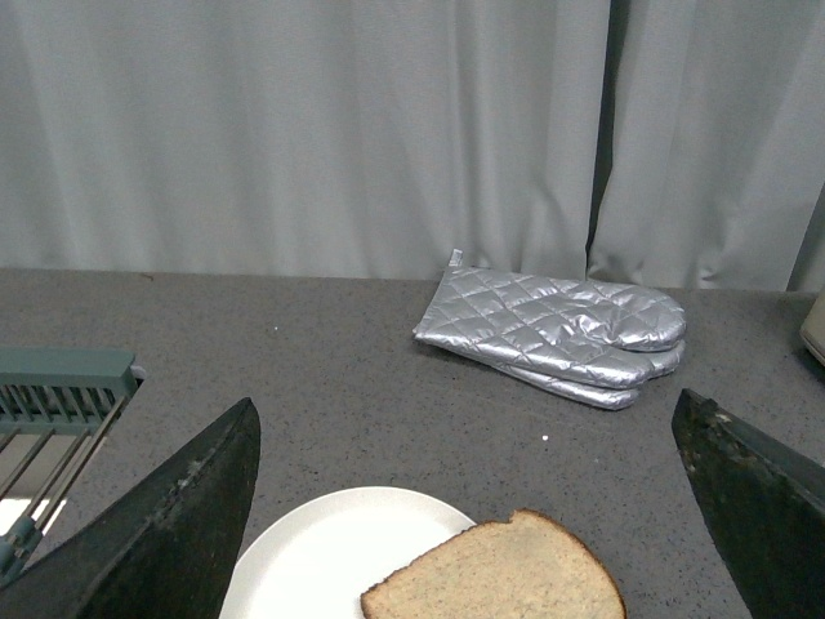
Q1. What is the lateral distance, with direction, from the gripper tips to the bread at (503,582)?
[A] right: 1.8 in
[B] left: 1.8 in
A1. [A] right: 1.8 in

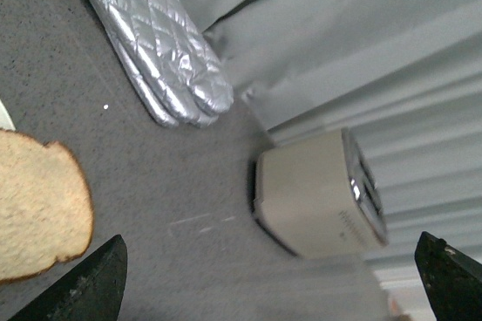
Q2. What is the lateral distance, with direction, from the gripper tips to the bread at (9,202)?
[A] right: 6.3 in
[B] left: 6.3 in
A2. [B] left: 6.3 in

